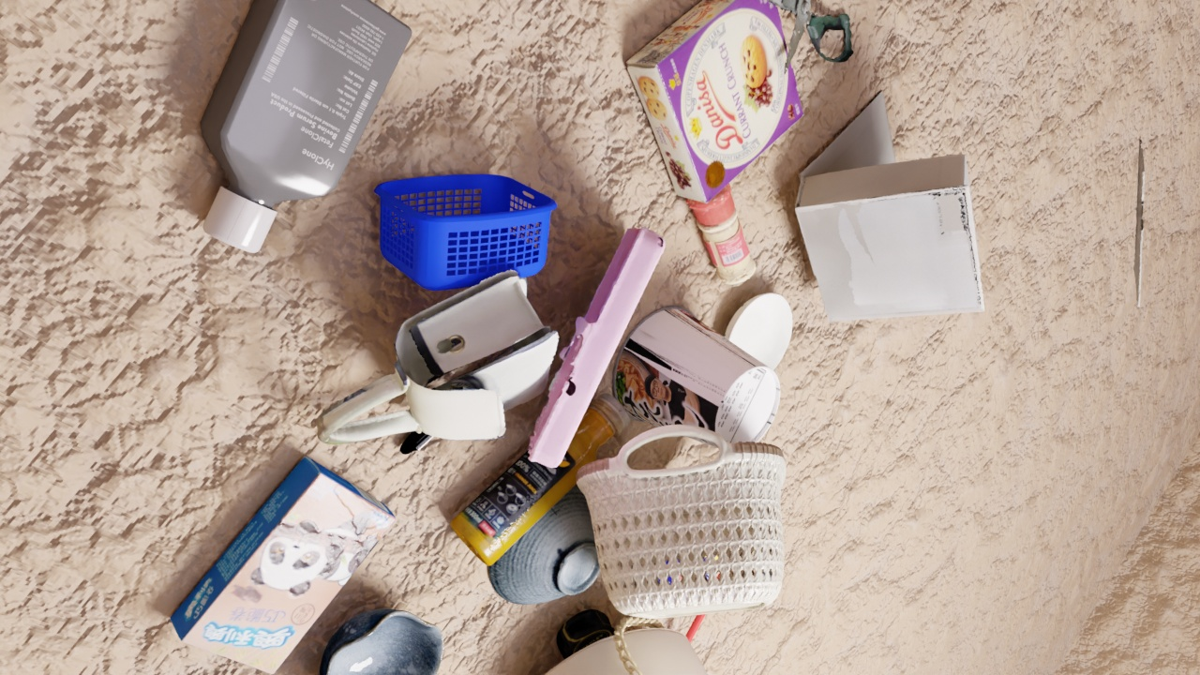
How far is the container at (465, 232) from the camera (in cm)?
62.1
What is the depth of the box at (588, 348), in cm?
71.3
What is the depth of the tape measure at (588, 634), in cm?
91.0
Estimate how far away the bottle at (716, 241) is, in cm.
83.3
